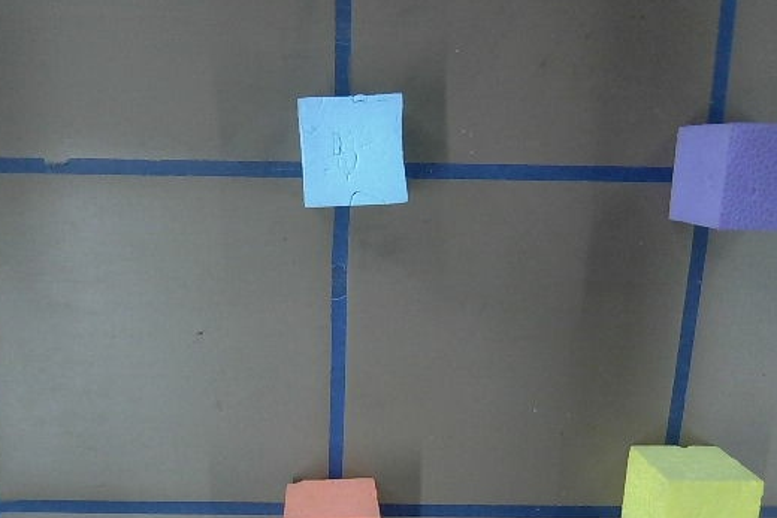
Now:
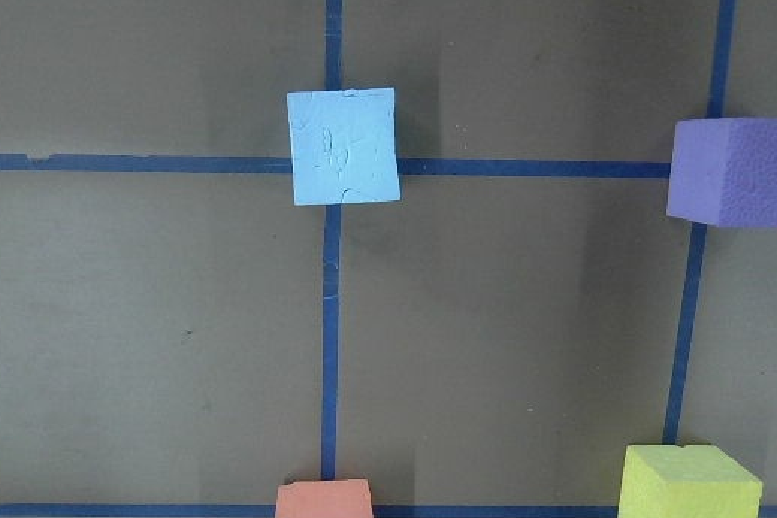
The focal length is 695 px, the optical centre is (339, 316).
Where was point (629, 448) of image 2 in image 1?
[632, 449]
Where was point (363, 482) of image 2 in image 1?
[371, 481]
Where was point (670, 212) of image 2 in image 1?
[672, 216]
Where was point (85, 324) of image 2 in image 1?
[99, 324]
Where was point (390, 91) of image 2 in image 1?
[398, 97]
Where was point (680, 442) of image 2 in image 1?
[683, 443]
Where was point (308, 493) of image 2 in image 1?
[316, 491]
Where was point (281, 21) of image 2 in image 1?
[292, 29]
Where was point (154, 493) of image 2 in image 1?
[165, 490]
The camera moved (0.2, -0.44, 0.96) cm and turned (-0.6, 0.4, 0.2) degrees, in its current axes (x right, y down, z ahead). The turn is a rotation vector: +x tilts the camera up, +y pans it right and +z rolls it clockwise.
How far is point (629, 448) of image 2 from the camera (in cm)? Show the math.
Same point in image 1: (632, 449)
Lens distortion: small
Without the rotation = (632, 449) rotated by (0.6, -0.4, -0.2) degrees = (626, 440)
Shift in y = 440 - 448 = -8 px, too small to triangulate
Estimated depth ≈ 47.9 cm
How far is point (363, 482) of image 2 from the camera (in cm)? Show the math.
Same point in image 1: (371, 481)
Lens distortion: small
Without the rotation = (371, 481) rotated by (0.6, -0.4, -0.2) degrees = (367, 473)
Shift in y = 473 - 482 = -9 px, too small to triangulate
Estimated depth ≈ 47.8 cm
